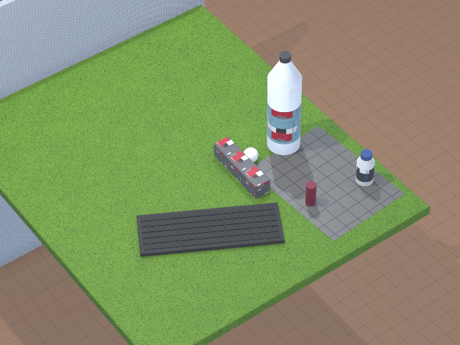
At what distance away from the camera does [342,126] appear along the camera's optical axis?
4886 millimetres

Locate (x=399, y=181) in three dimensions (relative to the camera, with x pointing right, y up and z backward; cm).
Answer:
(43.6, -2.3, -382.1)

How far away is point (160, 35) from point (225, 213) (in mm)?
730

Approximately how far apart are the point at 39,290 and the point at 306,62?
4.283 feet

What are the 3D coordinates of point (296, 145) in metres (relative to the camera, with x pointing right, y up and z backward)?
(0.174, 0.071, -3.887)

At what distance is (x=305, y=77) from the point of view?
198.90 inches

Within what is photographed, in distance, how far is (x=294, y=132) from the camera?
3.85m

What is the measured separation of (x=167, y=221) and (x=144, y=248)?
4.09 inches

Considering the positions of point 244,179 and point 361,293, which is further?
point 361,293

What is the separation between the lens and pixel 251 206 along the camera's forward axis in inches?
147.37

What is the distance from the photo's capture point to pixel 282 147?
152.46 inches

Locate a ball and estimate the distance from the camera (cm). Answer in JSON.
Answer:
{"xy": [251, 154], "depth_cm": 384.6}

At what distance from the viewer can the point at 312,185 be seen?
3.73m

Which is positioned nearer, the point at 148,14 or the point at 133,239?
the point at 133,239

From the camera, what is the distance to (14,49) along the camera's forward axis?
156.68 inches

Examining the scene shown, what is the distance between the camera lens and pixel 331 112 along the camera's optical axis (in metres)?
4.93

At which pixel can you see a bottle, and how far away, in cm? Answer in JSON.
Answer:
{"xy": [284, 106], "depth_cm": 376.7}

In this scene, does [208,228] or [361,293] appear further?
[361,293]

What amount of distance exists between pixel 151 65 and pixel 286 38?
1.14m
